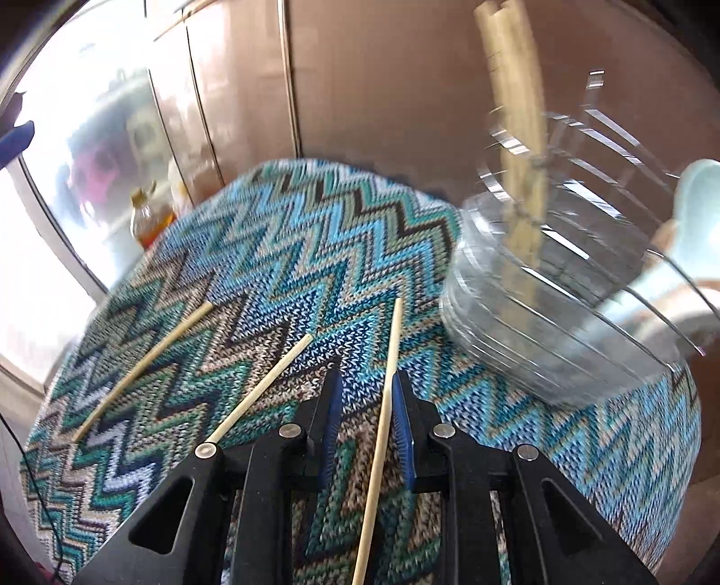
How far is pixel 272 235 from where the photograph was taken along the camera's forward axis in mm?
228

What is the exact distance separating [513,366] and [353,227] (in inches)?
6.55

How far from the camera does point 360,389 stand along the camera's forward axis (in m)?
0.158

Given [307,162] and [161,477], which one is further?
[307,162]

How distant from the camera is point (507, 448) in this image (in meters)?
0.134

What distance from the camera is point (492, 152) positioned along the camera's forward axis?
0.195 m

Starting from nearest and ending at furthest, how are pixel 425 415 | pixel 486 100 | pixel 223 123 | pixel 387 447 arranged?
1. pixel 425 415
2. pixel 387 447
3. pixel 486 100
4. pixel 223 123

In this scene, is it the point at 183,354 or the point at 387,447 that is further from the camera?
the point at 183,354

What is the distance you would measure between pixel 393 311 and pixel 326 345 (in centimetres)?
5.1

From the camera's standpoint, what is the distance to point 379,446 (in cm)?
13.9

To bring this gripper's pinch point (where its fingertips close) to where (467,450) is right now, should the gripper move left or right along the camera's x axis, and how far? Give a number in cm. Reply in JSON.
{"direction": "right", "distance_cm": 2.8}

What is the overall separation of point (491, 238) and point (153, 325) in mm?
241

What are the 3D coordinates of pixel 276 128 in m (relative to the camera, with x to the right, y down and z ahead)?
(-0.124, -0.243, 0.308)

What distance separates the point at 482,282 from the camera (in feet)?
0.393

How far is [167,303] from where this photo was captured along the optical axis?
0.189 meters

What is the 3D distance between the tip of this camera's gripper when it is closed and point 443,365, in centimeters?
6.0

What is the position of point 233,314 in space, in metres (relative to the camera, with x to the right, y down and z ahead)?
(-0.096, 0.006, 0.184)

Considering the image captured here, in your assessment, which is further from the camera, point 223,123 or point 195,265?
point 223,123

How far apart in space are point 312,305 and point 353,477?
11.4 cm

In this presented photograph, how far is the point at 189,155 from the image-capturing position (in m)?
0.493

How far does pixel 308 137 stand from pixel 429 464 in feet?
1.165

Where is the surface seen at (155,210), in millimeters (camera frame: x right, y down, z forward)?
(-617, -280, 601)

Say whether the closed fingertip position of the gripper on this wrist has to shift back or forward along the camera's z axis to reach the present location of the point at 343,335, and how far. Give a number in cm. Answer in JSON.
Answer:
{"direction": "forward", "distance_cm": 4.8}

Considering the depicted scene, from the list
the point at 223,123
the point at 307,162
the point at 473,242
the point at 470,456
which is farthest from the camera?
the point at 223,123

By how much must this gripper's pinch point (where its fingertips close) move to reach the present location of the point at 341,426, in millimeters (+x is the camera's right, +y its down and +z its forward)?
(-15, 31, 16)

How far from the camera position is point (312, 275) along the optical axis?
7.99 inches

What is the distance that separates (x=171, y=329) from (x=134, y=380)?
0.053 metres
